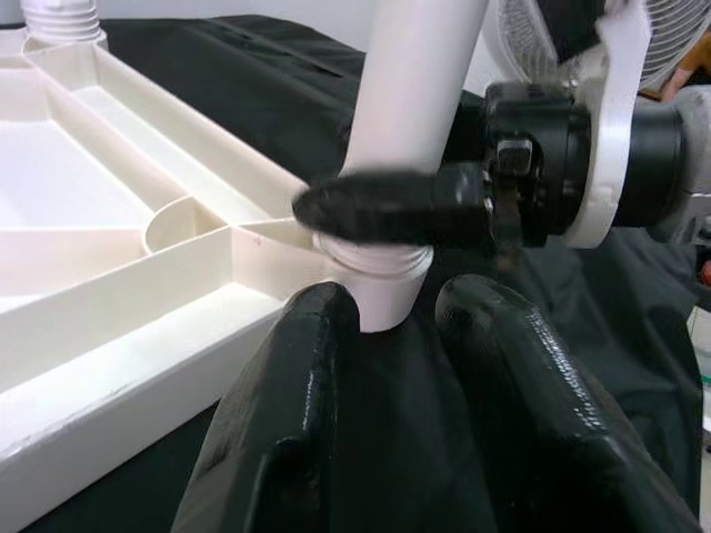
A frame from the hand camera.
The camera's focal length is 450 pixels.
The distance from the camera to the ringed corner socket located at (372,261) is 18.1 cm.
The photo places the surface at (131,214) at a depth of 24.8 cm.
In the depth comparison of the surface at (307,384) and the surface at (417,146), the closer one is the surface at (307,384).
Of the surface at (216,452) and the surface at (87,485), the shallower in depth is the surface at (216,452).
The estimated depth of the surface at (562,238) from the camera is 16.8 cm.
